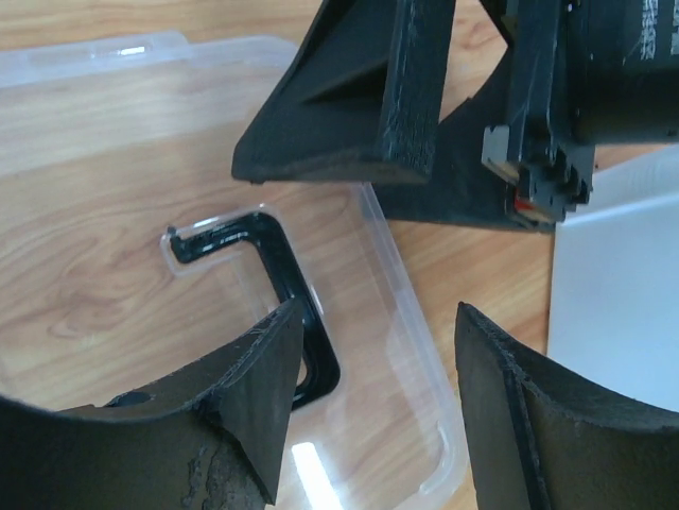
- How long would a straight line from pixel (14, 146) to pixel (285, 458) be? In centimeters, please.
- about 16.0 centimeters
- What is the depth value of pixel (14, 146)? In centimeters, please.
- about 17.8 centimeters
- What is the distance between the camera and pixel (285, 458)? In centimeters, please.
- about 19.7 centimeters
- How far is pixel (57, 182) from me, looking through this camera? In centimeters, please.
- about 18.1 centimeters
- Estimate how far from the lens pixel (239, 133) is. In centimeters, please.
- about 20.9 centimeters
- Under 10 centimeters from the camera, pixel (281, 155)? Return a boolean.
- false
